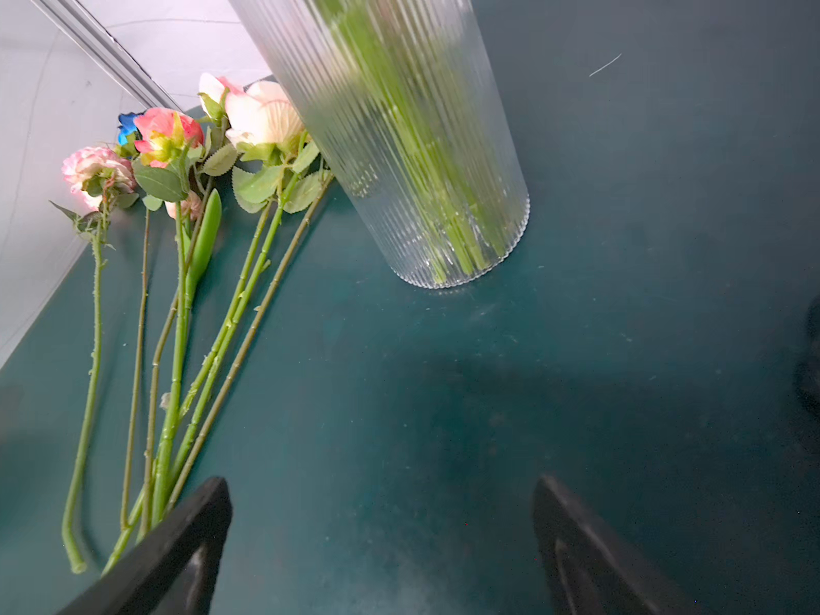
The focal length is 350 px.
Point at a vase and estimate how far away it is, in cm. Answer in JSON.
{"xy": [379, 67], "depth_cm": 12.5}
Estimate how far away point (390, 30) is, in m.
0.122
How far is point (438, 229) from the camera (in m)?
0.172
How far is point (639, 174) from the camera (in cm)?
17.4
